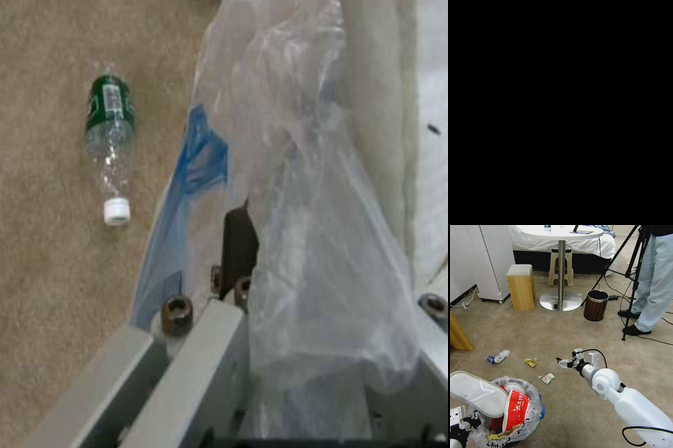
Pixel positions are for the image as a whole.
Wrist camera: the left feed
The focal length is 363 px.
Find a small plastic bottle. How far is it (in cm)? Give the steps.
Pixel: (110, 137)
Endpoints: (87, 149), (131, 149)
Span in pixels = 131 - 87 = 44 px
Physical span: about 5.2 cm
Distance = focal length * physical span / span in pixels = 363 * 5.2 / 44 = 42.9 cm
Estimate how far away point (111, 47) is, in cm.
54.3
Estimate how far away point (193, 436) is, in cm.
6.7
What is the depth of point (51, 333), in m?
0.390
